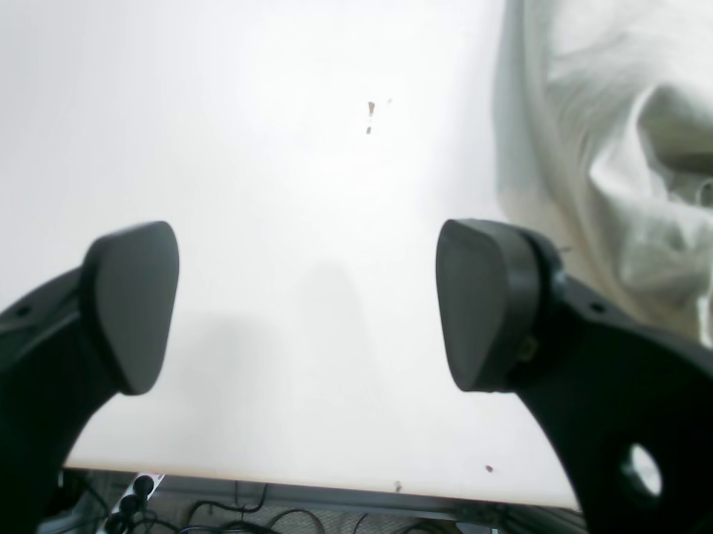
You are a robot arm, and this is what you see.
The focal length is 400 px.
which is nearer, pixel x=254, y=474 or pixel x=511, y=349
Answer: pixel x=511, y=349
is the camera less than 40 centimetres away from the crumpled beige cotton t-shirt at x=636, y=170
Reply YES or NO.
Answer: YES
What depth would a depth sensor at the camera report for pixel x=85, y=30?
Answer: around 27.4 centimetres
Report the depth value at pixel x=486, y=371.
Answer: around 8.1 centimetres
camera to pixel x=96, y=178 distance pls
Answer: around 22.8 centimetres
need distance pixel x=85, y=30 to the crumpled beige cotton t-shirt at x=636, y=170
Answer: around 34.8 centimetres
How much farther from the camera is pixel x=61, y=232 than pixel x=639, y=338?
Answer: around 15.4 centimetres
